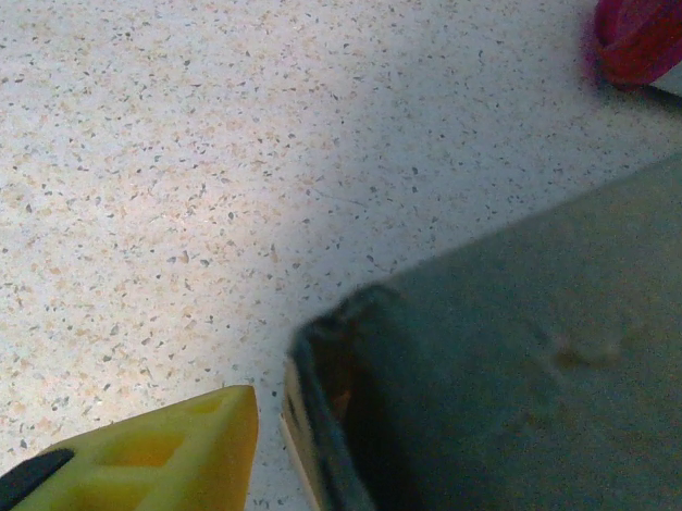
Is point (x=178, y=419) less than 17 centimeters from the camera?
Yes
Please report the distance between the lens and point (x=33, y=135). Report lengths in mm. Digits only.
202
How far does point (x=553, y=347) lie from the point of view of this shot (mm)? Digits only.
186
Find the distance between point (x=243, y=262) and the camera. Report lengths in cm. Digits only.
19.5
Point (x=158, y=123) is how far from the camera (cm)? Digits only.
21.5
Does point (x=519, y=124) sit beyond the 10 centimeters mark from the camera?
Yes
